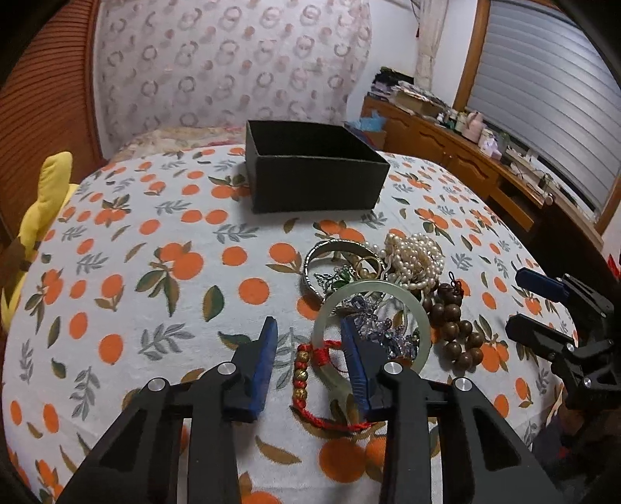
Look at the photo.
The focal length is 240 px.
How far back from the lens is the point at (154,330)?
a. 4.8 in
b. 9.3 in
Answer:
a. 4.8 in
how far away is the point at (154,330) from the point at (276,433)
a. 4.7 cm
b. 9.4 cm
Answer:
b. 9.4 cm
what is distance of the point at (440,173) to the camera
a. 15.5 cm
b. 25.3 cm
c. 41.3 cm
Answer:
c. 41.3 cm
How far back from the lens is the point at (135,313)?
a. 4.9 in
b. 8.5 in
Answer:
a. 4.9 in
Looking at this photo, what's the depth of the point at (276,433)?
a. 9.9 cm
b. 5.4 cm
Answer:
a. 9.9 cm
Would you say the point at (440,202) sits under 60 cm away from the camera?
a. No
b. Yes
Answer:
b. Yes
